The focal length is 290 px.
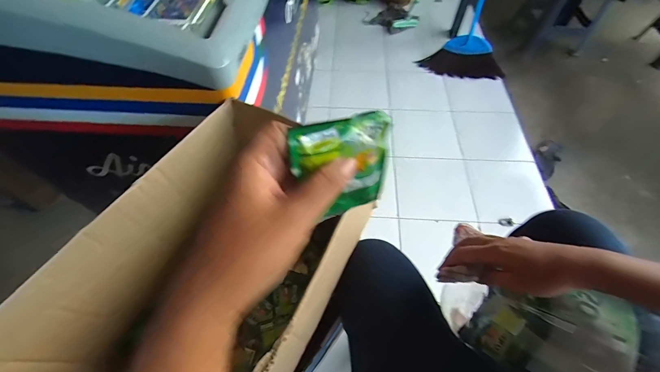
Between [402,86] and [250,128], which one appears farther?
[402,86]

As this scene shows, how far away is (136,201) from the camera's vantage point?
421 millimetres

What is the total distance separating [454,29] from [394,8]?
1.247 ft

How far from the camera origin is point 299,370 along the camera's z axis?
1.801 feet

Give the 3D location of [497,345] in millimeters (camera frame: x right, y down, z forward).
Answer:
(221, 211, 379)

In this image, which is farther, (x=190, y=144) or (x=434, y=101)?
(x=434, y=101)

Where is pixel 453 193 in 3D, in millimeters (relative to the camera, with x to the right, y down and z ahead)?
(578, 37, 1341)

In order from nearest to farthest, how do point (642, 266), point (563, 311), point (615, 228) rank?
point (642, 266) → point (563, 311) → point (615, 228)

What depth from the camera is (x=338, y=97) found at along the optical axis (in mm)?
1519

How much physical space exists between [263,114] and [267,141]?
0.33 m

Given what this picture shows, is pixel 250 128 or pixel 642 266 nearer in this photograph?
pixel 642 266

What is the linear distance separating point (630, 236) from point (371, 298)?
1.60m

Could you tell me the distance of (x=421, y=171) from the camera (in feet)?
4.30

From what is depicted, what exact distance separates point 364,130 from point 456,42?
5.051 feet

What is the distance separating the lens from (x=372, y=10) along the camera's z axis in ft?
5.64

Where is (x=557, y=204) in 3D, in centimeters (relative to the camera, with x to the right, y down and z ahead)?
(91.1, 7.6, 114.9)

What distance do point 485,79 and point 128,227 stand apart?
1.62 meters

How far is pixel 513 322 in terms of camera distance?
0.39 m

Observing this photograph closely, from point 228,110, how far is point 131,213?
219 mm

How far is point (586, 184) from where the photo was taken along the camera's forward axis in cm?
133.6

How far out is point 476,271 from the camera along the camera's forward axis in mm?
371

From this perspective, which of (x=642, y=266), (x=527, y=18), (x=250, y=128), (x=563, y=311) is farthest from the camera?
(x=527, y=18)

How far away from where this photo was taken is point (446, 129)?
4.271ft
